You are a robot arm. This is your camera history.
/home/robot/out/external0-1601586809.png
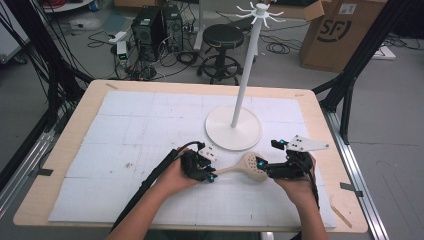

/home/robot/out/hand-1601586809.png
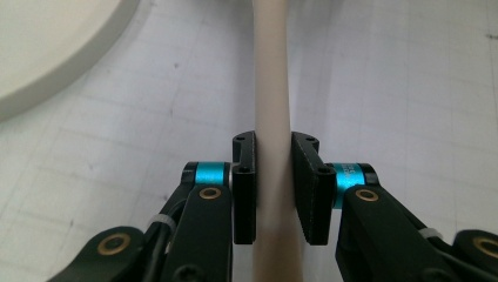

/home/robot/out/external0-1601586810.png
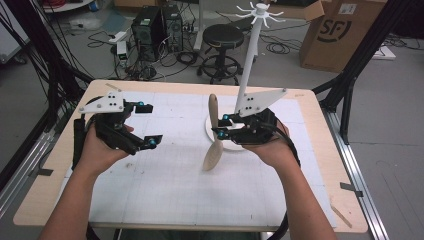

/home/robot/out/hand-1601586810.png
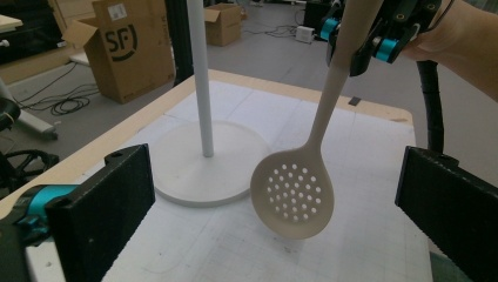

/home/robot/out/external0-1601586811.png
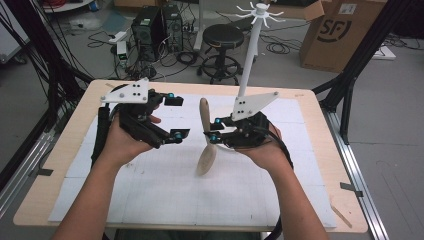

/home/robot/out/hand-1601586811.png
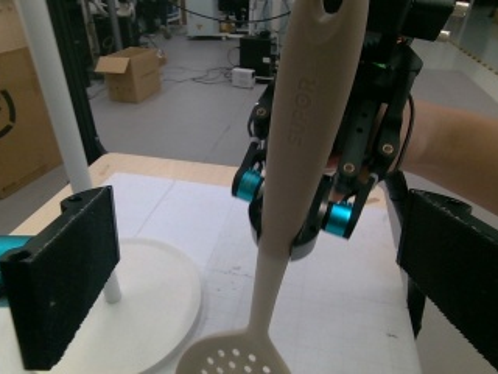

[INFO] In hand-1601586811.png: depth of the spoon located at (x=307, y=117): 111 millimetres
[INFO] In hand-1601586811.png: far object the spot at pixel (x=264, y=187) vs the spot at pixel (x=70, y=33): the spot at pixel (x=70, y=33)
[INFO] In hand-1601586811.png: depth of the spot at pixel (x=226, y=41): 4376 millimetres
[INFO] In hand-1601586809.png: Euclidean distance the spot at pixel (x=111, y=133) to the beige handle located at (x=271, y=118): 82 millimetres
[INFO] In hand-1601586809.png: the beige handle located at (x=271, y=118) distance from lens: 92 millimetres
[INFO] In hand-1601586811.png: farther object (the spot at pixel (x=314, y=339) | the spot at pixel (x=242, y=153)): the spot at pixel (x=242, y=153)
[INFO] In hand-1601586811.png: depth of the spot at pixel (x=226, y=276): 440 millimetres
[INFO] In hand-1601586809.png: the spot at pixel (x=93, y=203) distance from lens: 114 millimetres
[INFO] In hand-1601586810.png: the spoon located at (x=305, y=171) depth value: 276 millimetres
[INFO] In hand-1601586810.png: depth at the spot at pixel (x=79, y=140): 1483 millimetres
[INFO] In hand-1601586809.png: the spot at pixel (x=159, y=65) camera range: 137 millimetres
